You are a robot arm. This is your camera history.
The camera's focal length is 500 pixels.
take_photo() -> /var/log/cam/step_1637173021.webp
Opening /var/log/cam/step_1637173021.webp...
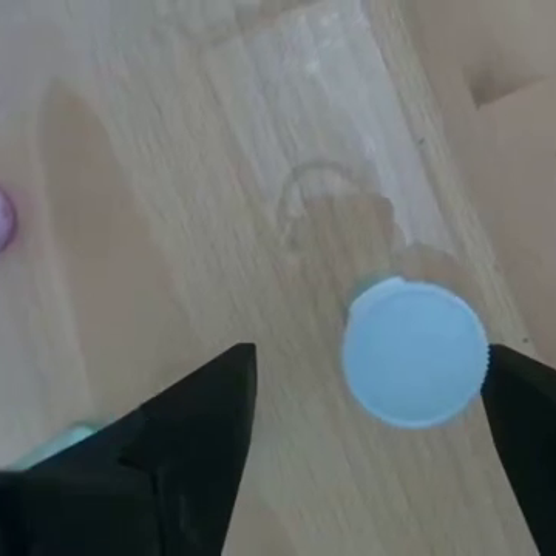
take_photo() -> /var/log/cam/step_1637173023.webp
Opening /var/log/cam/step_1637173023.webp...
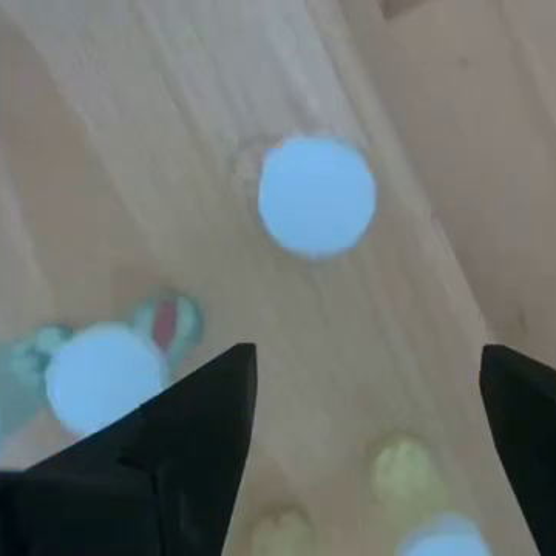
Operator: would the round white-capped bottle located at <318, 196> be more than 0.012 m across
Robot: Yes
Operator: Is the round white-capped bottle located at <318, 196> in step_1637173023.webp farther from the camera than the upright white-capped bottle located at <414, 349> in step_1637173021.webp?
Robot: Yes
